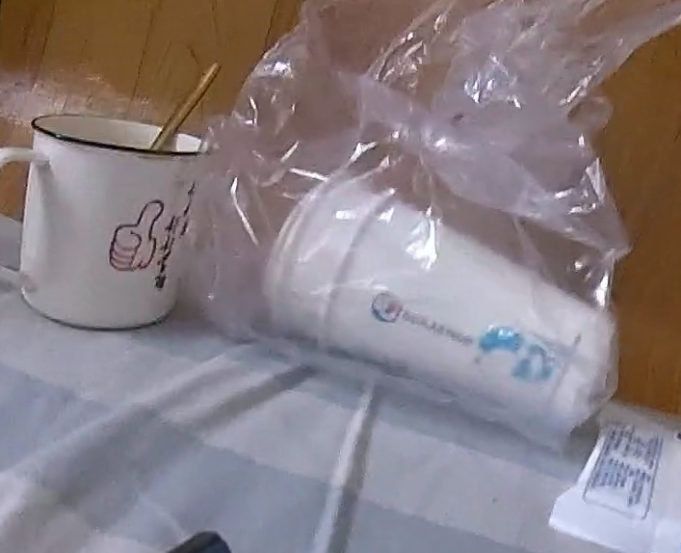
Prompt: How much more remote from the camera is the white mug seen at (93, 231) than the white packet seen at (647, 482)? I need it in cm. Digits only.
Response: 4.3

Prompt: Taking depth into account, what's the distance between the white cup seen at (450, 328) and the white mug seen at (93, 231)? I need it in cm. Digits only.
Response: 16.8

Prompt: depth from camera for the white cup seen at (450, 328)
I need it in cm. Digits only.
Response: 31.8

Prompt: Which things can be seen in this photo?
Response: A mug with a utensil in it, cups in a clear plastic bag, a printed white packet, a striped cloth and part of a dark object.

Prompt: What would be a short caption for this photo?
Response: Mug beside bagged cups on a cloth

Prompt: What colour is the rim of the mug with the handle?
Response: Black

